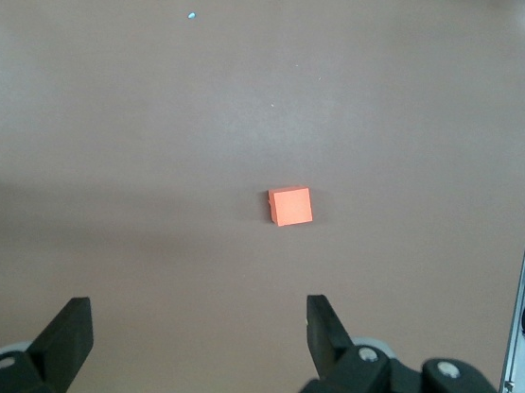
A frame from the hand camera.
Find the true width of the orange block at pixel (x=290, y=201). I'd estimate 7 cm.
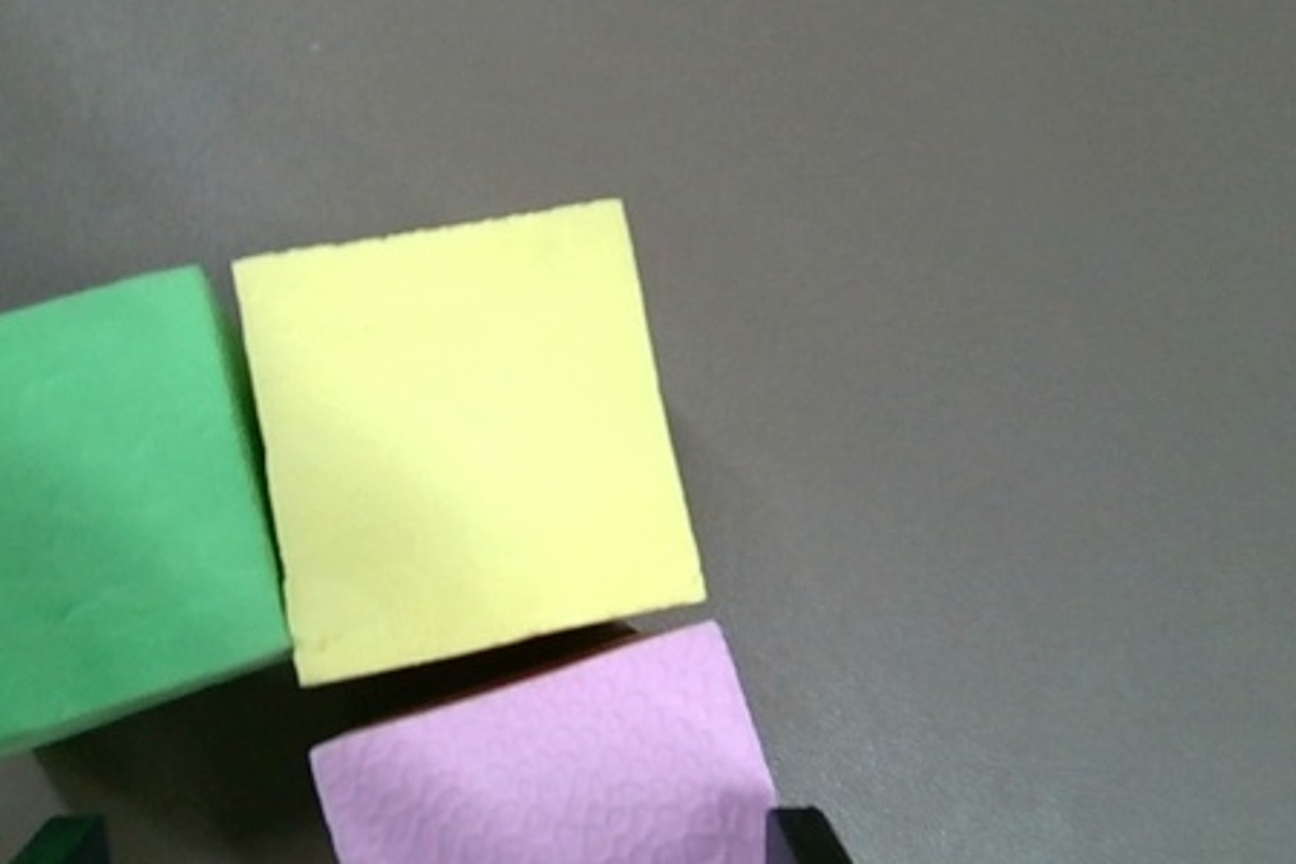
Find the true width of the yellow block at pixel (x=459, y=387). I'd estimate 6 cm.
